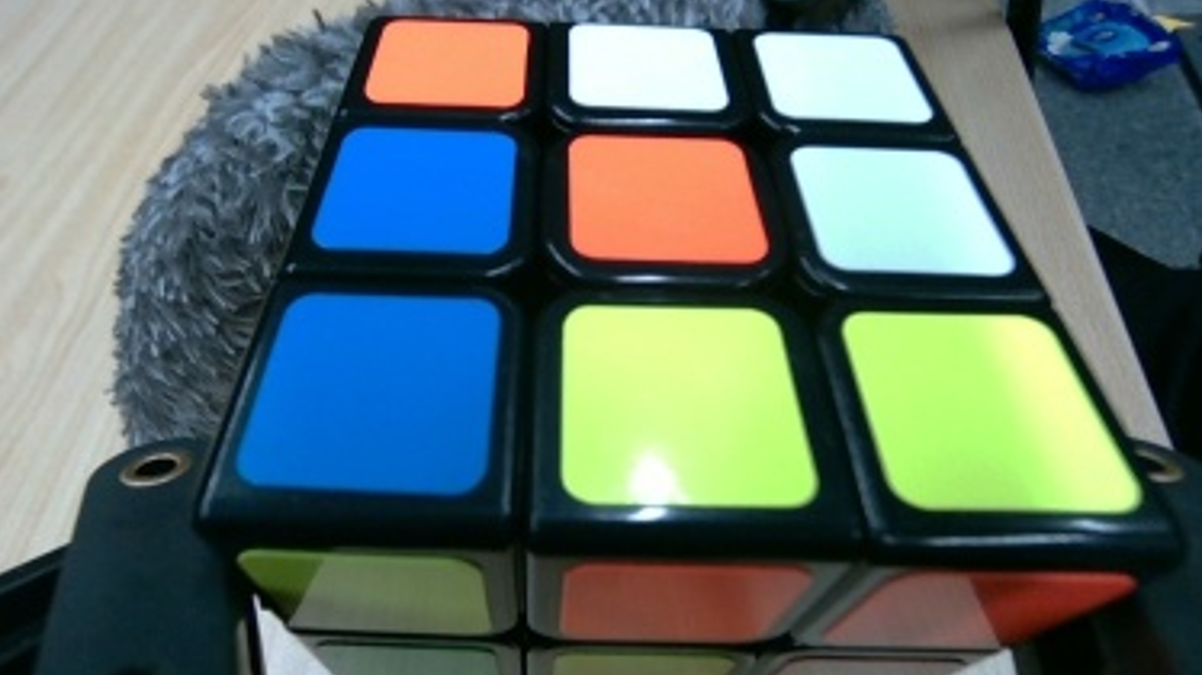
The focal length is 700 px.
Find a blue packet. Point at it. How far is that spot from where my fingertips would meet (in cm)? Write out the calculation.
Where the fingertips would meet: pixel (615, 360), depth ≈ 11.2 cm
Blue packet: pixel (1107, 43), depth ≈ 109.5 cm
Forward = object depth − fingertip depth = 109.5 − 11.2 = 98.3 cm
Right of the fingertips ≈ 86.7 cm
Down from the fingertips ≈ -48.4 cm
Straight-line distance = √(forward² + right² + down²) = √(98.3² + 86.7² + (-48.4)²) = 139.7 cm
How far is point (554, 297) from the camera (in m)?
0.07
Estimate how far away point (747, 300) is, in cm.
6.3
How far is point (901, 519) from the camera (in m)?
0.05
